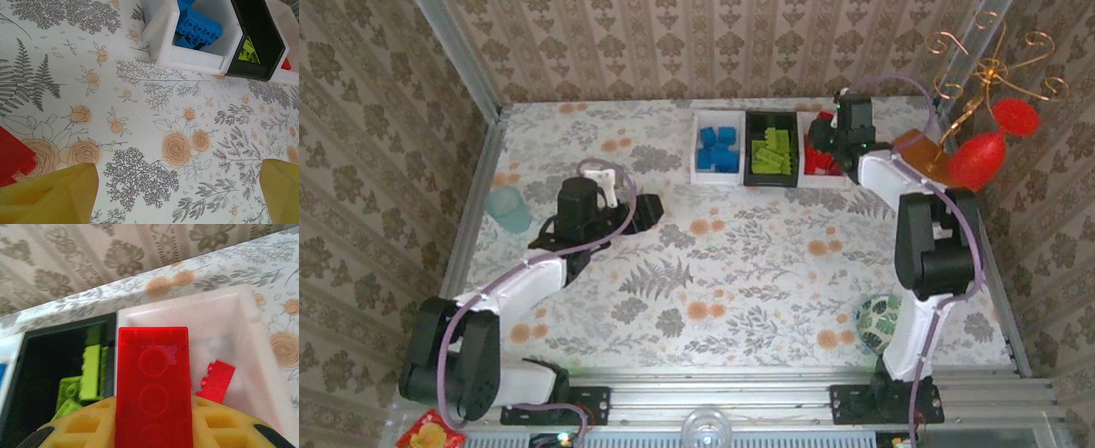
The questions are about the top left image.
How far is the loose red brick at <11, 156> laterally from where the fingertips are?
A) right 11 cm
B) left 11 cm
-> B) left 11 cm
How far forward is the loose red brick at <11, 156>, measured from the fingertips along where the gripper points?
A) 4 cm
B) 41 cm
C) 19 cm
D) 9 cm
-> A) 4 cm
